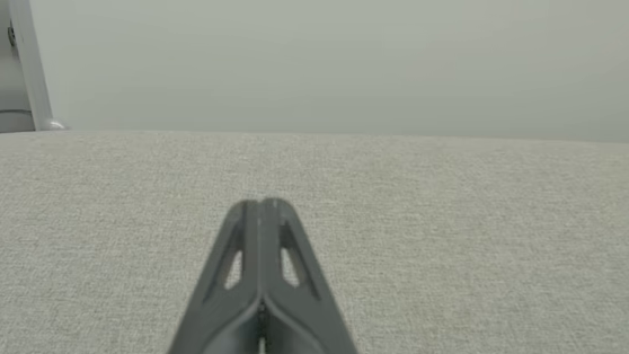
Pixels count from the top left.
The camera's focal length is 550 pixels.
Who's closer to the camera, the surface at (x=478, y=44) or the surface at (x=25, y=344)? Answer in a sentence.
Between the surface at (x=25, y=344) and the surface at (x=478, y=44), the nearer to the camera turns out to be the surface at (x=25, y=344).
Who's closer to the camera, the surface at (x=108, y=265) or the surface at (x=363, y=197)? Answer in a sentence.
Between the surface at (x=363, y=197) and the surface at (x=108, y=265), the nearer to the camera turns out to be the surface at (x=108, y=265).
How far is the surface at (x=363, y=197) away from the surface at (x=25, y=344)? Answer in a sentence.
Going straight from the surface at (x=363, y=197) to the surface at (x=25, y=344) covers 0.223 m.
